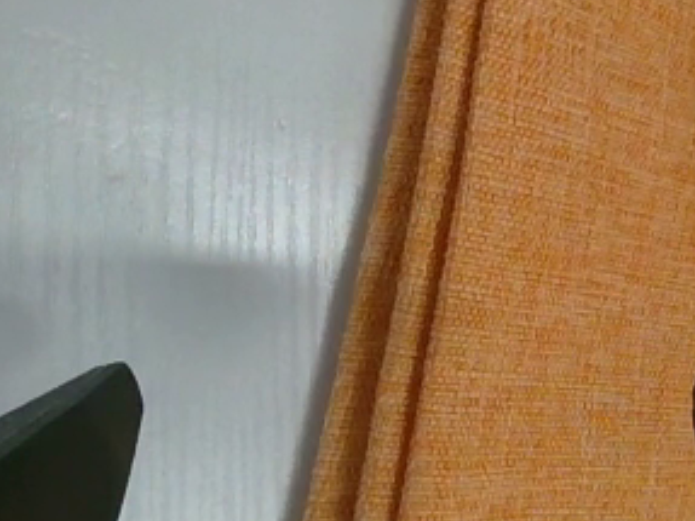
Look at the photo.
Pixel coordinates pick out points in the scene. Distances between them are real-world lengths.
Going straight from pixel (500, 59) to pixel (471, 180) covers 27 mm.
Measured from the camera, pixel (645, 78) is 229 mm away.
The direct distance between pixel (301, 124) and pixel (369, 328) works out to 46 mm.
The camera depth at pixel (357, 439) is 211 mm.
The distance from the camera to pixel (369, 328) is 209 mm.
